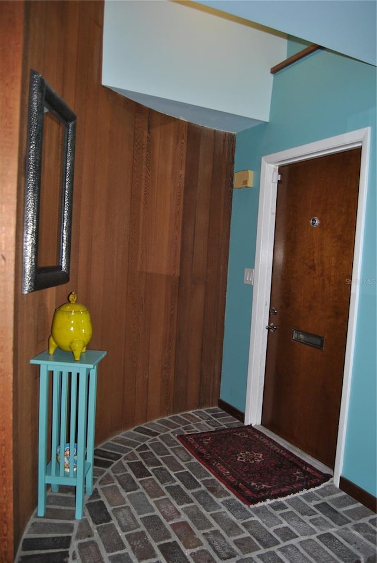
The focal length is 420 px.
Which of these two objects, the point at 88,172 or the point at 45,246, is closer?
the point at 45,246

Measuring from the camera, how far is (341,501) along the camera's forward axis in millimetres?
2322

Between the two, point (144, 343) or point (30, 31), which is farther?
point (144, 343)

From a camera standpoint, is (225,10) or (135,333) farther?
(135,333)

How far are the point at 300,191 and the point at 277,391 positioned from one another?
1458 mm

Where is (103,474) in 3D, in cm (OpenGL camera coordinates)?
(-50, -114, -244)

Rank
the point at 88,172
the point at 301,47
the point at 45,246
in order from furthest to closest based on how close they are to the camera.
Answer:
the point at 301,47 > the point at 88,172 > the point at 45,246

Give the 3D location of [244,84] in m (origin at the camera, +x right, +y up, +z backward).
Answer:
(0.40, 1.42, -2.99)

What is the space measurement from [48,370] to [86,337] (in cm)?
24

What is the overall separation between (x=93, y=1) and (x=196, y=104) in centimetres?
85

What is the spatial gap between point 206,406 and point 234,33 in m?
2.88

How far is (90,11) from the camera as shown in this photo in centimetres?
235

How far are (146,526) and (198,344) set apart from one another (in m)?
1.59

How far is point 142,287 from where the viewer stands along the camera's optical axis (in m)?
3.01

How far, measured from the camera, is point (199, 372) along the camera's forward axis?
3471 mm

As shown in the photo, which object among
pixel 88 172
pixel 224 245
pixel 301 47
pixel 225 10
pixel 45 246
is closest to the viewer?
pixel 225 10

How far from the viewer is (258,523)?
2098mm

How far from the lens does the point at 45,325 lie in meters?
2.14

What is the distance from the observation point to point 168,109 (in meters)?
2.92

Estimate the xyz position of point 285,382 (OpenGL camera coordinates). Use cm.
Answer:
(70, -73, -300)

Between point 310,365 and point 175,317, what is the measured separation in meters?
1.07

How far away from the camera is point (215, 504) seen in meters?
2.23

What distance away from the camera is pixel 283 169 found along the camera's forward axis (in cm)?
304
